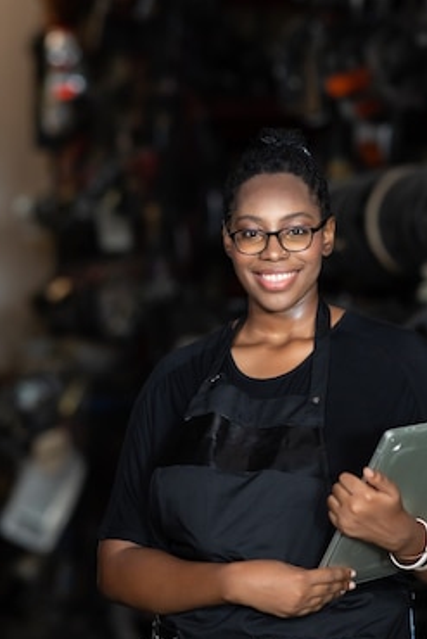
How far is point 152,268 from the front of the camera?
8513mm

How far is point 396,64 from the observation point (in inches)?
245

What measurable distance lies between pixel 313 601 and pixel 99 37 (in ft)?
23.0

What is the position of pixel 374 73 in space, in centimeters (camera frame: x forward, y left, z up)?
(630, -53, 82)

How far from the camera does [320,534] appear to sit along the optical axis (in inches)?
105

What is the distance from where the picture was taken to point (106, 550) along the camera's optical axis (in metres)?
2.85

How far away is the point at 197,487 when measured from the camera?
8.81 feet

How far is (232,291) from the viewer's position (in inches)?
320

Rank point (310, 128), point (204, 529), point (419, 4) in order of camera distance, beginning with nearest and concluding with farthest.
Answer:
point (204, 529) < point (419, 4) < point (310, 128)

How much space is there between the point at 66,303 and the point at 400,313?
149 inches

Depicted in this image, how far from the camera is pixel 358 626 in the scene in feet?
8.87

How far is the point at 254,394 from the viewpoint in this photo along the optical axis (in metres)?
2.75

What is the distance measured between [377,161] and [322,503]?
4116 millimetres

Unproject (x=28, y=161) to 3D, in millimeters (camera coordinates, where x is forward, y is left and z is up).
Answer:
(11227, 1092, 934)

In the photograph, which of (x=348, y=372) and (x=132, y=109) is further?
(x=132, y=109)

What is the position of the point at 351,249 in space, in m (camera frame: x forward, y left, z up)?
(5.82, -0.42, 0.21)

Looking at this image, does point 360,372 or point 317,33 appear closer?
point 360,372

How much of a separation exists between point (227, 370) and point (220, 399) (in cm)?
6

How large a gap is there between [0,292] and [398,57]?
525 cm

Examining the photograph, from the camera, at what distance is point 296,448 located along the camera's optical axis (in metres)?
2.68

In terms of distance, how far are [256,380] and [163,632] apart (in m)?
0.39

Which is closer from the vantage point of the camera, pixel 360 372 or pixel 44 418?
pixel 360 372

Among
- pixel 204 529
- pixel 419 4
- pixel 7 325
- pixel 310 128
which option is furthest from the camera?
pixel 7 325
